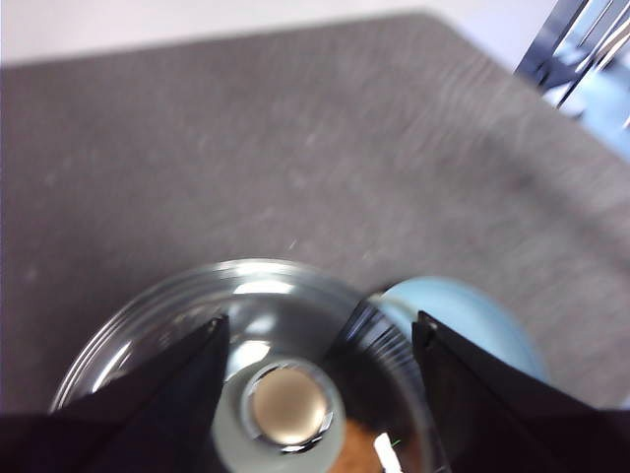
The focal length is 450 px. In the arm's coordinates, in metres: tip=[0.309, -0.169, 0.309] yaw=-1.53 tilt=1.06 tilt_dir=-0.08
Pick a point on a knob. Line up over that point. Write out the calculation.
Knob: pixel (286, 408)
Going straight down, the gripper lands at: (276, 434)
Error right in the picture ≈ 0.005 m
Error up in the picture ≈ 0.013 m
Picture right, in the arm's axes = (cos(yaw), sin(yaw)) = (cos(-1.53), sin(-1.53)) = (0.041, -0.999)
Picture up, in the arm's axes = (-sin(yaw), cos(yaw)) = (0.999, 0.041)
Move = error right × picture right + error up × picture up = 0.005 × (0.041, -0.999) + 0.013 × (0.999, 0.041) = (0.013, -0.004) m
Goal = tip + move = (0.309, -0.169) + (0.013, -0.004) = (0.322, -0.173) m
Distance to move = √(0.013² + (-0.004)²) = 0.014 m
Lined up before moving (within 0.02 m)? 0.014 < 0.02, so yes
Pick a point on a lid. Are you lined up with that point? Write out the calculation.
Lid: pixel (237, 306)
Going straight down, the gripper lands at: (276, 434)
Error right in the picture ≈ -0.027 m
Error up in the picture ≈ 0.119 m
Picture right, in the arm's axes = (cos(yaw), sin(yaw)) = (cos(-1.53), sin(-1.53)) = (0.041, -0.999)
Picture up, in the arm's axes = (-sin(yaw), cos(yaw)) = (0.999, 0.041)
Move = error right × picture right + error up × picture up = -0.027 × (0.041, -0.999) + 0.119 × (0.999, 0.041) = (0.118, 0.032) m
Goal = tip + move = (0.309, -0.169) + (0.118, 0.032) = (0.427, -0.137) m
Distance to move = √(0.118² + 0.032²) = 0.122 m
Lined up (within 0.02 m)? 0.122 ≥ 0.02, so no
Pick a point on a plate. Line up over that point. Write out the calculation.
Plate: pixel (463, 319)
Going straight down, the gripper lands at: (276, 434)
Error right in the picture ≈ 0.228 m
Error up in the picture ≈ 0.189 m
Picture right, in the arm's axes = (cos(yaw), sin(yaw)) = (cos(-1.53), sin(-1.53)) = (0.041, -0.999)
Picture up, in the arm's axes = (-sin(yaw), cos(yaw)) = (0.999, 0.041)
Move = error right × picture right + error up × picture up = 0.228 × (0.041, -0.999) + 0.189 × (0.999, 0.041) = (0.198, -0.220) m
Goal = tip + move = (0.309, -0.169) + (0.198, -0.220) = (0.507, -0.389) m
Distance to move = √(0.198² + (-0.220)²) = 0.296 m
Lined up before moving (within 0.02 m)? 0.296 ≥ 0.02, so no
